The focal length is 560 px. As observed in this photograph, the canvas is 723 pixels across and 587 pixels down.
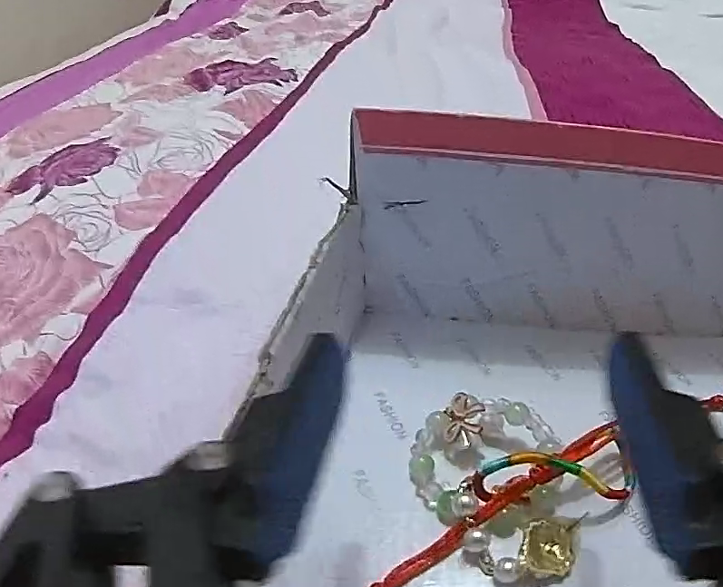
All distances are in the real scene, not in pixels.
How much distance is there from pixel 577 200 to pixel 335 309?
0.305 ft

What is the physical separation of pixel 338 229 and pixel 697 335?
0.500 ft

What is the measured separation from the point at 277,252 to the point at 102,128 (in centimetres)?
24.6

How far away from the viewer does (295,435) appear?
0.283ft

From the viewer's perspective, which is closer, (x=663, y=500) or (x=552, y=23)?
(x=663, y=500)

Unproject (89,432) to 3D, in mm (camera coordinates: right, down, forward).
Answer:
(-101, 53, 184)

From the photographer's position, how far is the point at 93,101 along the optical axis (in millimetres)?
479

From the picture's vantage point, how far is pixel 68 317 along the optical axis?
0.233m

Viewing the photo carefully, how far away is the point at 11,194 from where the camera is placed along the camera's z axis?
12.88 inches

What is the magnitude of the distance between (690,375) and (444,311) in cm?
10.2

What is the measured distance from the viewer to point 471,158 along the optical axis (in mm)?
182

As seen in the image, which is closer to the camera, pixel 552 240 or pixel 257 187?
pixel 552 240

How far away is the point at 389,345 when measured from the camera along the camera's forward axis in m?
0.216

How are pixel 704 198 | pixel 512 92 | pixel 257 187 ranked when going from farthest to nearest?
1. pixel 512 92
2. pixel 257 187
3. pixel 704 198

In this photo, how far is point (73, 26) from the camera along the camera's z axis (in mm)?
1650

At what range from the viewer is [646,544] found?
0.134 metres

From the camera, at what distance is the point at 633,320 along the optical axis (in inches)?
8.16

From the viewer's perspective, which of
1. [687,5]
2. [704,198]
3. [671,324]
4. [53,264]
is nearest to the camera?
[704,198]

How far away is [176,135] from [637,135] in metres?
0.312

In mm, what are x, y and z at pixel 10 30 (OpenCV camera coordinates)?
(-1170, -751, 1373)

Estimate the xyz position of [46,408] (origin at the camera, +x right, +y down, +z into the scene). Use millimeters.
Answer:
(-126, 49, 192)

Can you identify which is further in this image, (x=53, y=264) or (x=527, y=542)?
(x=53, y=264)

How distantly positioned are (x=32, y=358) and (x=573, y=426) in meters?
0.219
